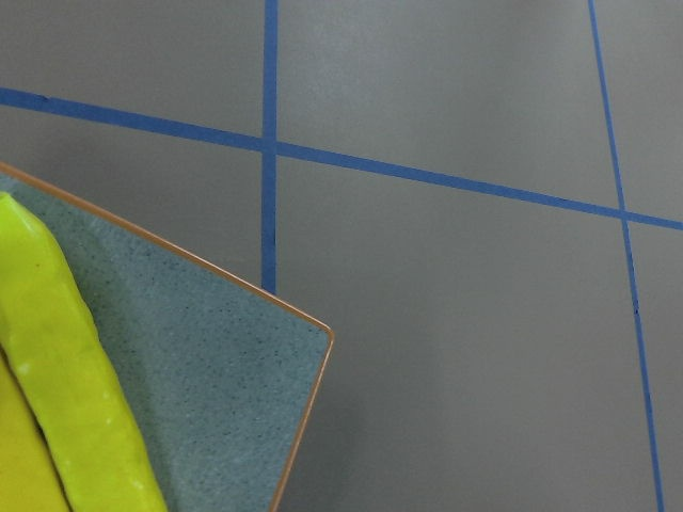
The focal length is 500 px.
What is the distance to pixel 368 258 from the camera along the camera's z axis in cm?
36.5

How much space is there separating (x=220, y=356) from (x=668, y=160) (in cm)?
59.9

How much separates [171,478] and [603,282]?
43.6cm

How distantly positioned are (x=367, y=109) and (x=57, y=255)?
0.257 m

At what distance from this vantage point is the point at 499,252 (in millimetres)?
431

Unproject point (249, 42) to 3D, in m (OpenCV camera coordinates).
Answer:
(-0.065, -0.152, 0.349)

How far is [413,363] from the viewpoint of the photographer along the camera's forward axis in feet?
1.207

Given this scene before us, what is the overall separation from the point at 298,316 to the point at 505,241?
0.246m

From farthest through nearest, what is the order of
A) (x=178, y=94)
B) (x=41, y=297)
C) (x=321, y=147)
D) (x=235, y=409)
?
(x=321, y=147), (x=178, y=94), (x=235, y=409), (x=41, y=297)

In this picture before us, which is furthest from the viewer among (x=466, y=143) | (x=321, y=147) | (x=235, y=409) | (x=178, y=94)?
(x=466, y=143)

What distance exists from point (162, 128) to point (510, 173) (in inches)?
12.02

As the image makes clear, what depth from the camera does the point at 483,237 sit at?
425mm

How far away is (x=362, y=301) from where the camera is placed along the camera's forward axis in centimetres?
35.6

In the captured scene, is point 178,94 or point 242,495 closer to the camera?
point 242,495

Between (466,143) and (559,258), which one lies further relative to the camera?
(559,258)

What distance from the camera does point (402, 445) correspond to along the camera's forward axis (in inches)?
13.85

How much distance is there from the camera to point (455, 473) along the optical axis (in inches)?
14.51

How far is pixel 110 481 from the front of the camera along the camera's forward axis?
0.209 m

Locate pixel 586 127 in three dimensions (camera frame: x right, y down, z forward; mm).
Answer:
(261, -139, 527)

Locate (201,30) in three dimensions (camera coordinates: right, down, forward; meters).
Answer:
(-0.094, -0.153, 0.333)

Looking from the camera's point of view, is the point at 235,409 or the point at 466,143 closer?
the point at 235,409

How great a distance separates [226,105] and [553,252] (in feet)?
1.055

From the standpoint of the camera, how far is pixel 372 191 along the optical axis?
0.377 meters
